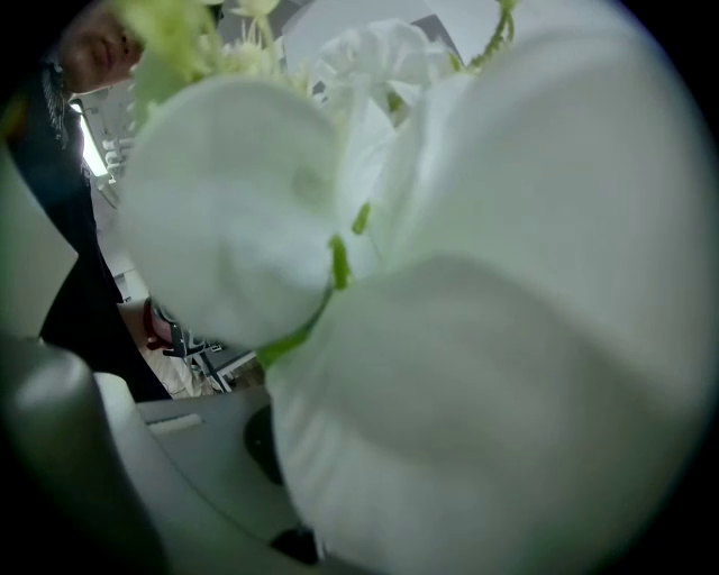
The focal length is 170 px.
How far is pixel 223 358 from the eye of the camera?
80.8 centimetres

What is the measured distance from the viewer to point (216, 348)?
85.3 cm
